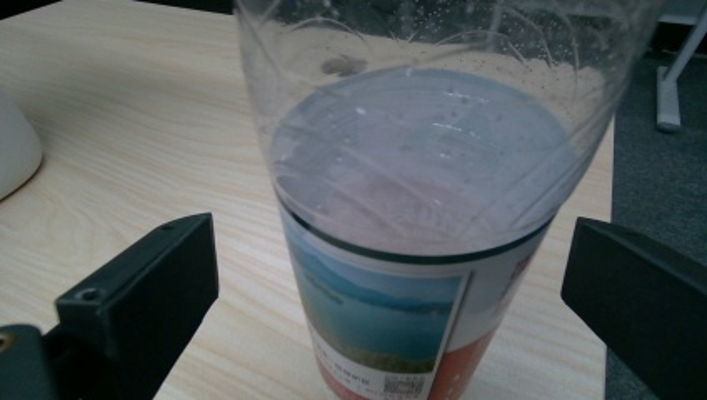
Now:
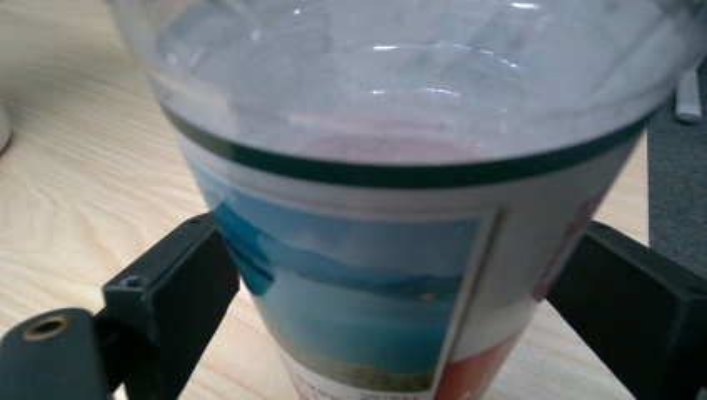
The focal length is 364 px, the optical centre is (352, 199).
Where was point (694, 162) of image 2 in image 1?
[673, 170]
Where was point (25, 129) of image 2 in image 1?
[55, 150]
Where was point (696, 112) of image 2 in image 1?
[676, 122]
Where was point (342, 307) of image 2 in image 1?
[380, 317]
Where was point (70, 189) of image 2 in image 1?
[104, 207]
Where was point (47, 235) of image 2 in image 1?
[88, 250]
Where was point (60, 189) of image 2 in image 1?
[95, 207]
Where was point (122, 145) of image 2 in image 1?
[147, 167]
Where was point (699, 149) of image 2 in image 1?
[678, 157]
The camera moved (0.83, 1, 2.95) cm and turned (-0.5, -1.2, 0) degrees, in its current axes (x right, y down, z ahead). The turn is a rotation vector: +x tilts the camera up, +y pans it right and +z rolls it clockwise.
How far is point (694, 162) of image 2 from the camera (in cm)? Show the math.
In image 1: (673, 170)
Lens distortion: small
Without the rotation = (673, 170) rotated by (0.5, 1.2, 0) degrees = (687, 166)
Parallax in x = 687 - 694 = -7 px, too small to triangulate
Estimated depth ≈ 122.0 cm
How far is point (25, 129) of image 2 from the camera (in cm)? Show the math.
In image 1: (55, 150)
Lens distortion: small
Without the rotation = (55, 150) rotated by (0.5, 1.2, 0) degrees = (67, 148)
Parallax in x = 67 - 25 = 42 px
Pixels from centre = 67 - 352 = -285 px
Depth = (focal length · move right - pixels from centre · move ahead) / parallax = (364 · 0.83 - (-285) · 2.95) / 42 = (302.12 - (-840.75)) / 42 = 1142.87 / 42 = 27.2 cm
